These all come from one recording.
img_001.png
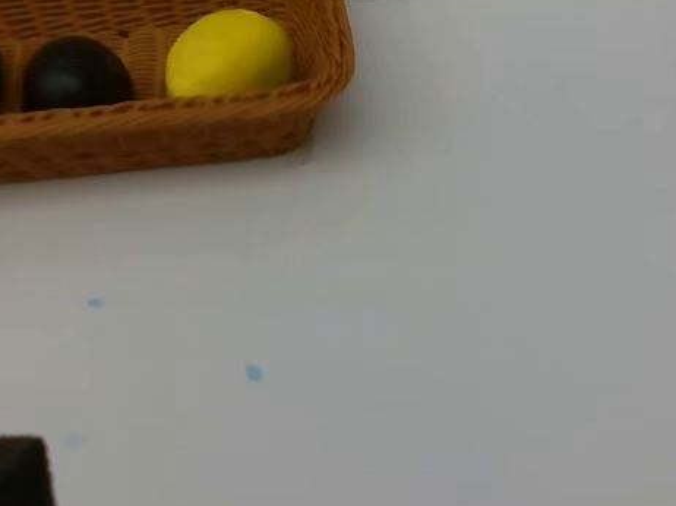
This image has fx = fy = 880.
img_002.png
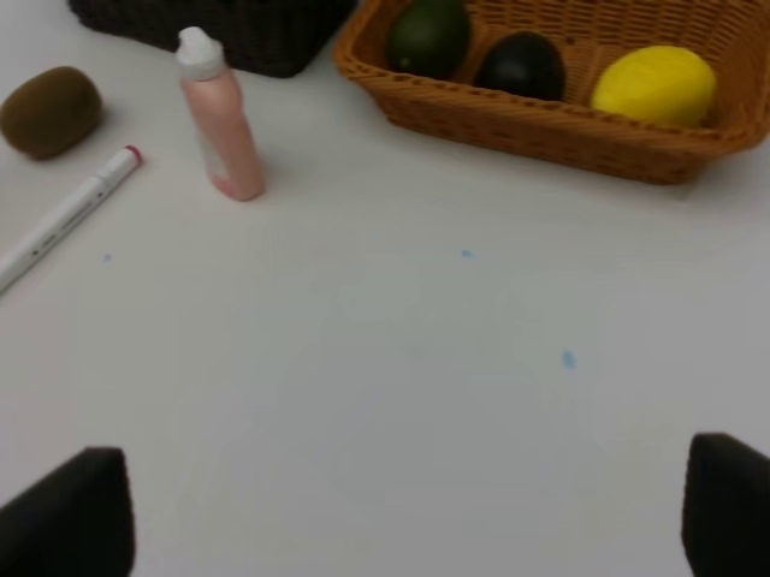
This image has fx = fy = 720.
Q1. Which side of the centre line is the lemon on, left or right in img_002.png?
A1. Right

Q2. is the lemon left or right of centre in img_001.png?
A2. Left

